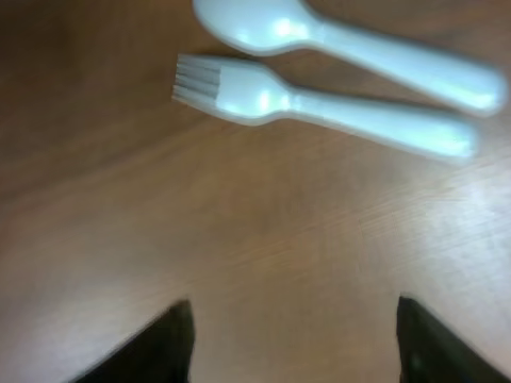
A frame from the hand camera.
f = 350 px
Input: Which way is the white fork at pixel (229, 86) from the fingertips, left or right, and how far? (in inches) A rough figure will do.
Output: 1 inch left.
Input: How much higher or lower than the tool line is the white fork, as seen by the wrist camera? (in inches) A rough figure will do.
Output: 2 inches up.
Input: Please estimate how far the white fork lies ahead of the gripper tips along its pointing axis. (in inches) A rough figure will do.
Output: About 4 inches.
